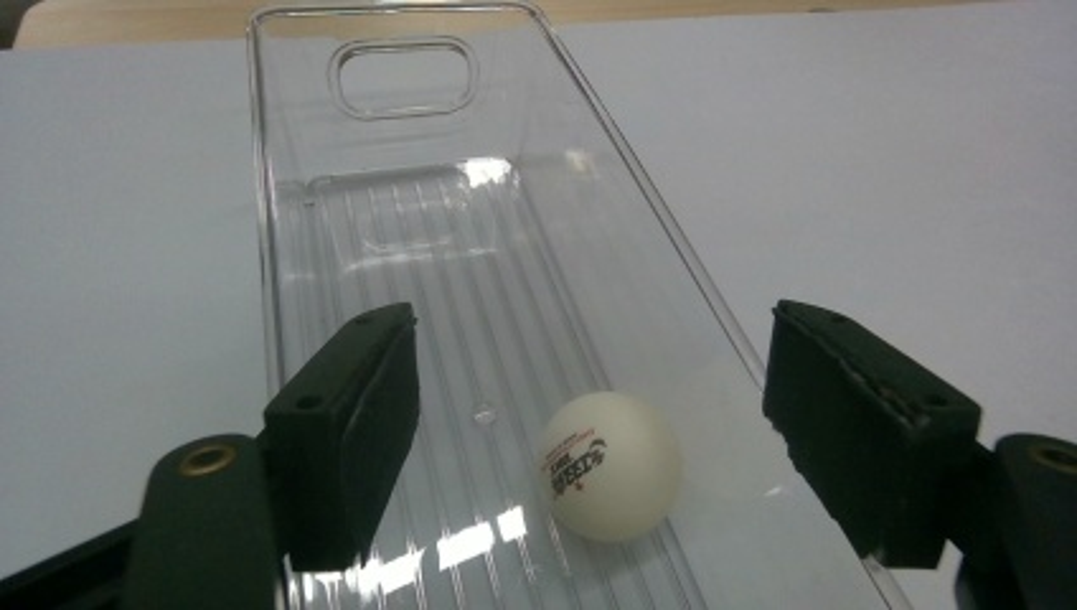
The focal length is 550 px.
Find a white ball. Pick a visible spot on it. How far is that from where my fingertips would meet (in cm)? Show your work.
Where the fingertips would meet: at (585, 342), depth ≈ 11.4 cm
White ball: at (610, 451), depth ≈ 14.0 cm
Ahead = object depth - fingertip depth = 14.0 - 11.4 = 2.6 cm
Right of the fingertips ≈ 0.9 cm
Down from the fingertips ≈ 2.9 cm
Distance = √(ahead² + right² + down²) = √(2.6² + 0.9² + 2.9²) = 4.0 cm
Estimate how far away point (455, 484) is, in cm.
17.1
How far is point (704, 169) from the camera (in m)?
0.28
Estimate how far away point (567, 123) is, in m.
0.25
